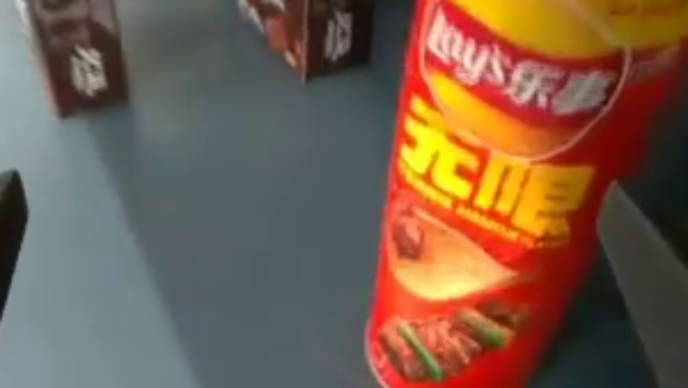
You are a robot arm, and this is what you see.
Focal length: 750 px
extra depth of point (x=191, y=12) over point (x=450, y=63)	11.9 inches
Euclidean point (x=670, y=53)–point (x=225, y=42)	13.4 inches
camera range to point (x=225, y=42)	18.9 inches
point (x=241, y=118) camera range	17.2 inches
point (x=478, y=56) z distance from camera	7.4 inches
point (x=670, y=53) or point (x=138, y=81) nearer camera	point (x=670, y=53)
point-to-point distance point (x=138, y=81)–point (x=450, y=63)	11.8 inches
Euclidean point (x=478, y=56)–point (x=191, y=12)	13.7 inches
